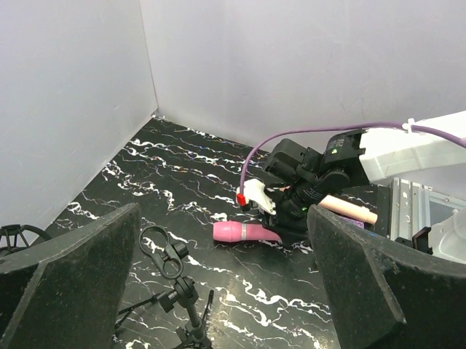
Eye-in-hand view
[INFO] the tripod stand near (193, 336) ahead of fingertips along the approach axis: 0.5 cm.
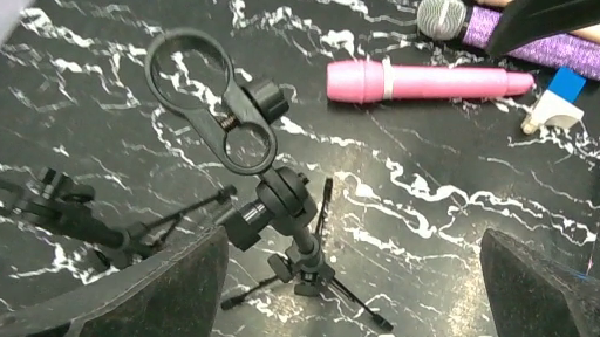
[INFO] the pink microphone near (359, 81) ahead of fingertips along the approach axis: 31.7 cm.
